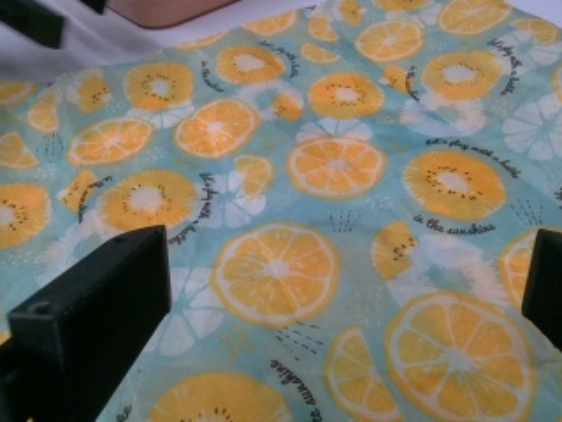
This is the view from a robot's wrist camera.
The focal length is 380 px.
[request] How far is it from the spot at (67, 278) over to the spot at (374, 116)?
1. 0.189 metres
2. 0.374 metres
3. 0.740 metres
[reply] 1
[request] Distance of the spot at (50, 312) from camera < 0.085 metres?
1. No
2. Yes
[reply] 2
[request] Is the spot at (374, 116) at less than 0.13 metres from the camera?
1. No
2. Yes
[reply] 1
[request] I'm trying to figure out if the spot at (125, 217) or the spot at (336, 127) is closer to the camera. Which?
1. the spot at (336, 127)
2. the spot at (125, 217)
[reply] 2
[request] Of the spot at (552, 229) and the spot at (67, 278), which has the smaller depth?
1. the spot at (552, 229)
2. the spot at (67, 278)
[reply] 2
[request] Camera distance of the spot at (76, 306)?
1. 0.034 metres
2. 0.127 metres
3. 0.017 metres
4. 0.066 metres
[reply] 4
